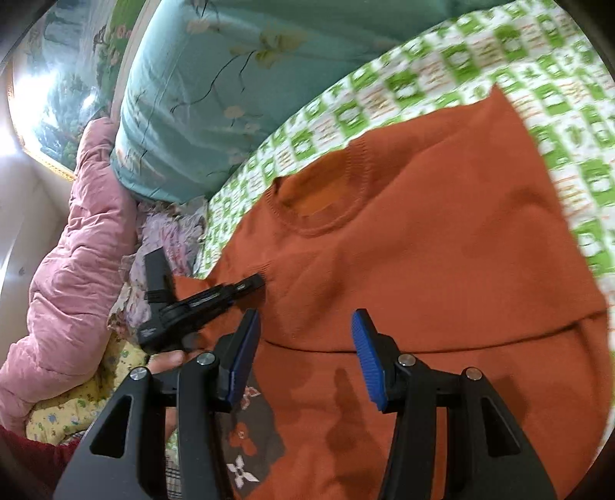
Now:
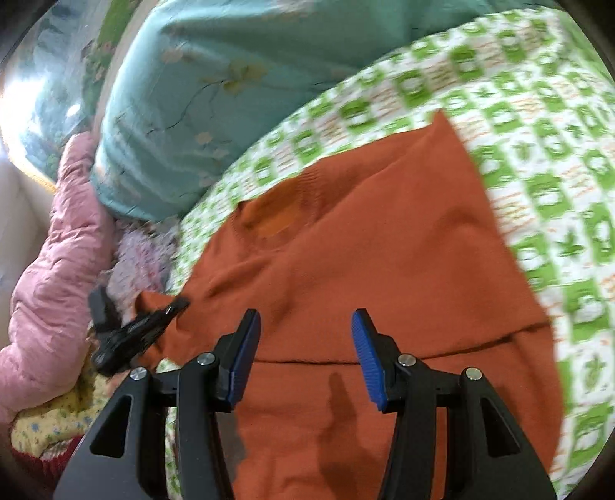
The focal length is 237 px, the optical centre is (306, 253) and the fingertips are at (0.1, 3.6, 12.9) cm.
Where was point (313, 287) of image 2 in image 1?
[363, 270]
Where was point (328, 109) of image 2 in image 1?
[372, 80]
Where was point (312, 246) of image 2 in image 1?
[362, 225]
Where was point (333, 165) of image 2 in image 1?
[382, 138]
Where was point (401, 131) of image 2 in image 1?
[451, 105]
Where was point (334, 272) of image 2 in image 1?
[388, 253]
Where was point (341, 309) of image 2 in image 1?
[397, 294]
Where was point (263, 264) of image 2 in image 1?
[304, 244]
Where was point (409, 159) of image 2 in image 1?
[467, 133]
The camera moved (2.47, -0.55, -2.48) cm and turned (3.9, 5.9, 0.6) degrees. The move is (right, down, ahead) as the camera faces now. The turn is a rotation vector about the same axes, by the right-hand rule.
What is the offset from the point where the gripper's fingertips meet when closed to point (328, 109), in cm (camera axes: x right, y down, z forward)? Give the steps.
Match in image 1: (372, 80)
Lens distortion: too large to triangulate
Depth ≈ 25.9 cm
Right of the camera ≈ 2.7 cm
Down from the camera ≈ -18.3 cm
Offset = (right, down, depth) - fingertips = (2.7, -18.3, 25.9) - (0.1, 3.6, 12.9) = (2.6, -21.9, 13.0) cm
Between the fingers? no
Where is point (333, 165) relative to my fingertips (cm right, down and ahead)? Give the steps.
Match in image 1: (382, 138)
Lens distortion: too large to triangulate
Depth ≈ 24.6 cm
Right of the camera ≈ 2.9 cm
Down from the camera ≈ -9.6 cm
Offset = (right, down, depth) - fingertips = (2.9, -9.6, 24.6) - (0.1, 3.6, 12.9) = (2.8, -13.2, 11.7) cm
Between the fingers? no
